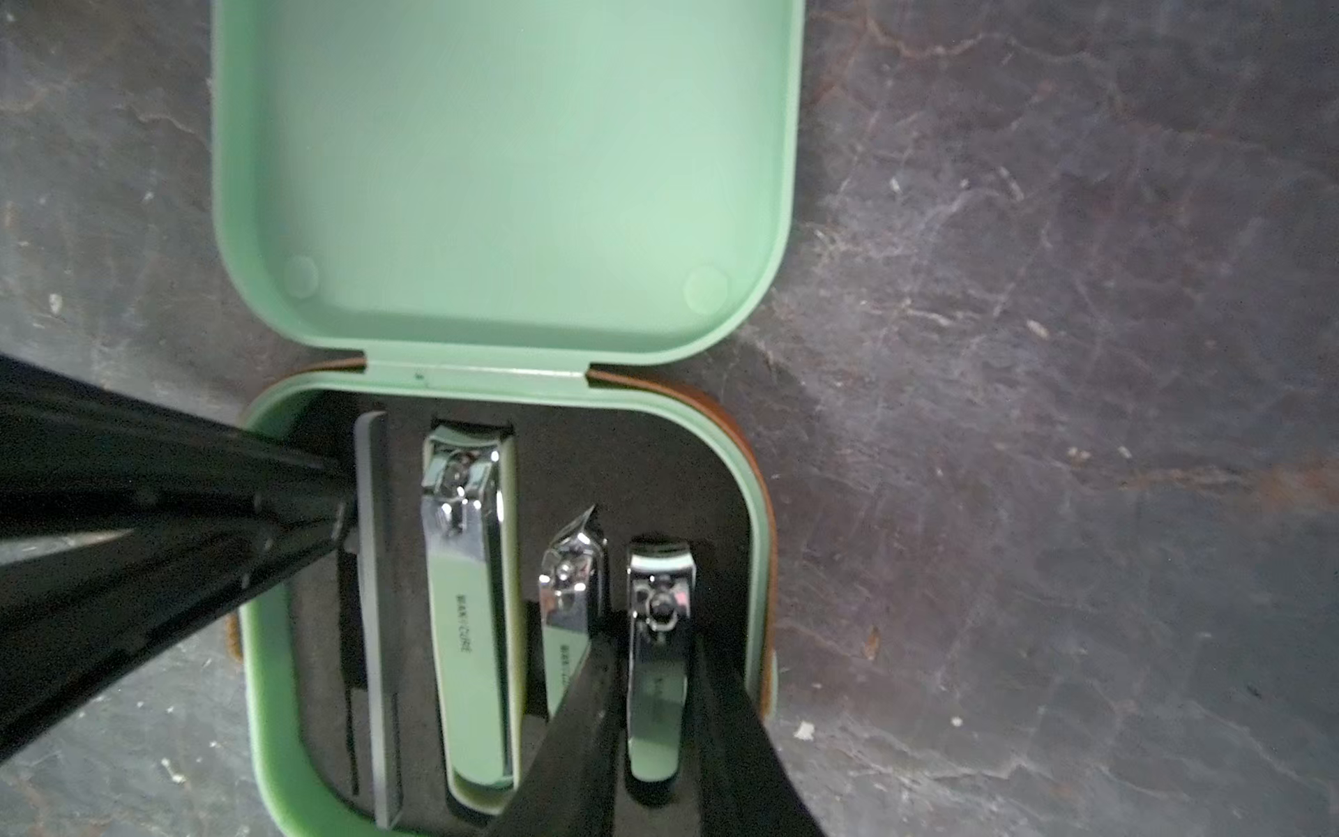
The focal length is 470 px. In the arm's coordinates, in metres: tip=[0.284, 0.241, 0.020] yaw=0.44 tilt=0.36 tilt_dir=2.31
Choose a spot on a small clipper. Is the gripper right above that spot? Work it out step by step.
Small clipper: at (662, 570)
Where the gripper would land: (661, 675)
Gap right in the picture ≈ 0.000 m
Gap up in the picture ≈ 0.021 m
Picture right, in the arm's axes = (cos(yaw), sin(yaw)) = (cos(0.44), sin(0.44)) = (0.905, 0.426)
Picture up, in the arm's axes = (-sin(yaw), cos(yaw)) = (-0.426, 0.905)
Move = gap right · picture right + gap up · picture up = 0.000 · (0.905, 0.426) + 0.021 · (-0.426, 0.905) = (-0.009, 0.019) m
Goal = tip + move = (0.284, 0.241) + (-0.009, 0.019) = (0.275, 0.260) m
Length of the move = √((-0.009)² + 0.019²) = 0.021 m
Lined up (within 0.02 m)? 0.021 ≥ 0.02, so no
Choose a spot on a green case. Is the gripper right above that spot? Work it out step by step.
Green case: at (504, 181)
Where the gripper would land: (661, 675)
Gap right in the picture ≈ -0.032 m
Gap up in the picture ≈ 0.092 m
Picture right, in the arm's axes = (cos(yaw), sin(yaw)) = (cos(0.44), sin(0.44)) = (0.905, 0.426)
Picture up, in the arm's axes = (-sin(yaw), cos(yaw)) = (-0.426, 0.905)
Move = gap right · picture right + gap up · picture up = -0.032 · (0.905, 0.426) + 0.092 · (-0.426, 0.905) = (-0.068, 0.070) m
Goal = tip + move = (0.284, 0.241) + (-0.068, 0.070) = (0.216, 0.311) m
Length of the move = √((-0.068)² + 0.070²) = 0.098 m
Lined up (within 0.02 m)? 0.098 ≥ 0.02, so no
